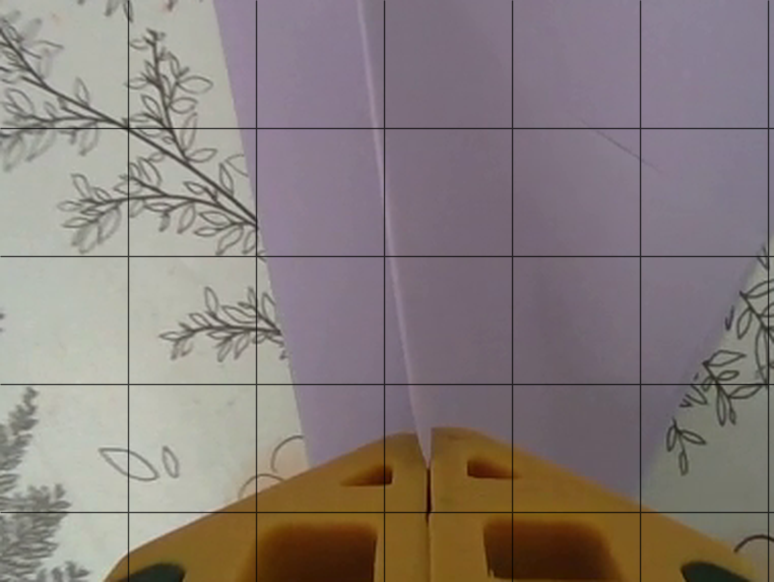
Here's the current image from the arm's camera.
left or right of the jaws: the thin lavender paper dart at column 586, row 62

right

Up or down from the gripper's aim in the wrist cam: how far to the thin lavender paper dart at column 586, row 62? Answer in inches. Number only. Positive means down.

-1.4

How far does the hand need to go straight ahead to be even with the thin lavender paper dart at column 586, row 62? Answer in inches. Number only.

1.7

